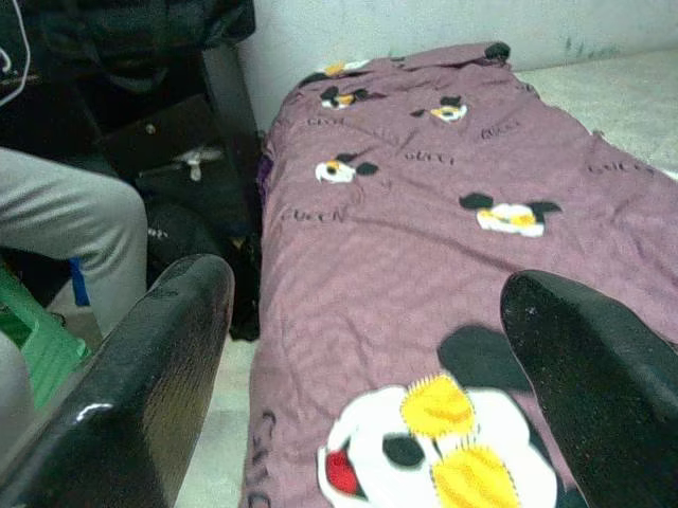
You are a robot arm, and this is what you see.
line length pixel [507, 391] to pixel [499, 188] (inches) = 15.5
distant one of pixel [507, 391], pixel [600, 424] = pixel [507, 391]
distance from camera to pixel [458, 441] (inches) = 14.6
estimated depth of pixel [499, 188] (inches) = 27.6
pixel [629, 481]/pixel [299, 308] closer to camera = pixel [629, 481]
range pixel [458, 441] to pixel [299, 308] (inches) = 9.8
pixel [111, 249] depth (from camera) (inches) = 32.1
distance between pixel [629, 481] and pixel [111, 249] (inches) = 35.2
